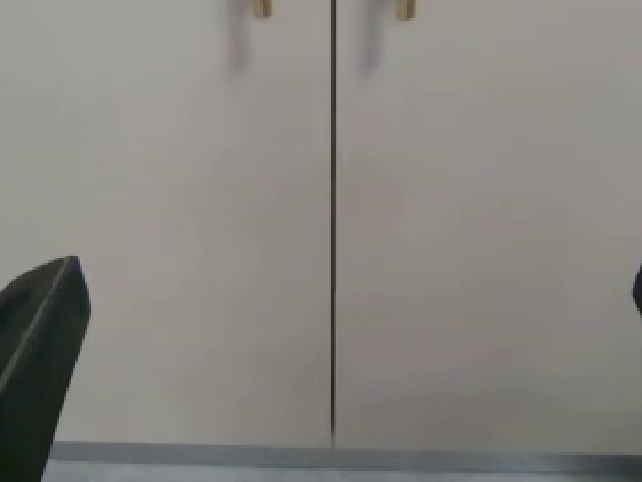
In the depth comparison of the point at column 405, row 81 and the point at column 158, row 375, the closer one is the point at column 405, row 81.
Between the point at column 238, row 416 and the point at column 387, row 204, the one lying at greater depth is the point at column 238, row 416.
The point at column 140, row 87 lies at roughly 49.7 cm from the camera.
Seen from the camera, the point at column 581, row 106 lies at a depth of 50.4 cm.
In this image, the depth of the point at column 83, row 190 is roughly 55.0 cm.
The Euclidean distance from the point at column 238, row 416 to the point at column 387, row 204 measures 29.9 cm.
